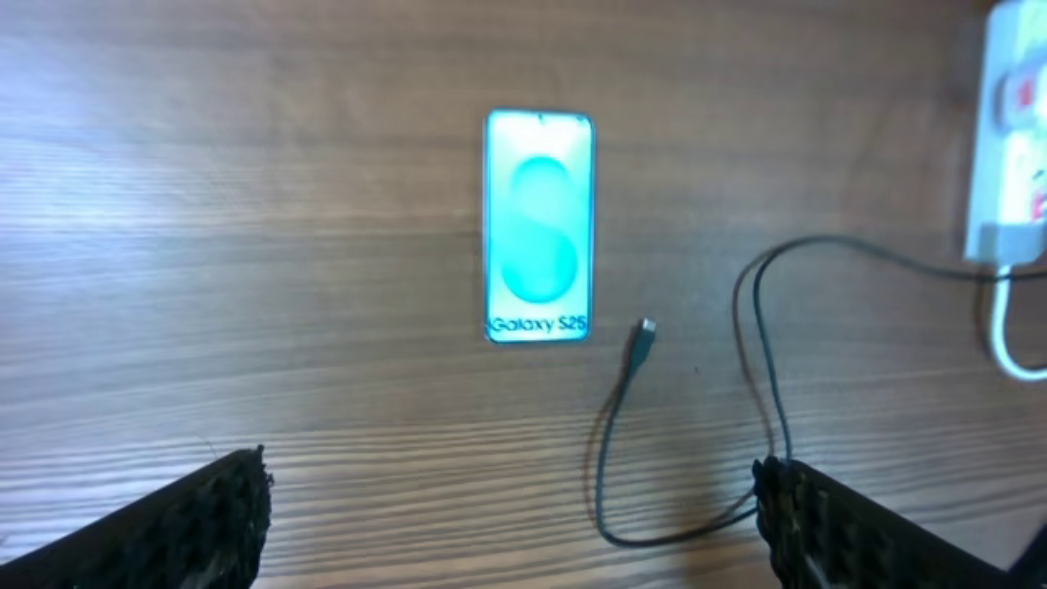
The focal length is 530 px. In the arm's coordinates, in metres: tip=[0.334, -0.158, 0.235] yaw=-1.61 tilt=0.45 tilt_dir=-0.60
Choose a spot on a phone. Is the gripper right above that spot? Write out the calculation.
Phone: at (540, 144)
Where the gripper would land: (425, 320)
Error right in the picture ≈ 0.072 m
Error up in the picture ≈ 0.111 m
Picture right, in the arm's axes = (cos(yaw), sin(yaw)) = (cos(-1.61), sin(-1.61)) = (-0.039, -0.999)
Picture up, in the arm's axes = (-sin(yaw), cos(yaw)) = (0.999, -0.039)
Move = error right × picture right + error up × picture up = 0.072 × (-0.039, -0.999) + 0.111 × (0.999, -0.039) = (0.108, -0.076) m
Goal = tip + move = (0.334, -0.158) + (0.108, -0.076) = (0.442, -0.234) m
Length of the move = √(0.108² + (-0.076)²) = 0.132 m
Lined up (within 0.02 m)? 0.132 ≥ 0.02, so no
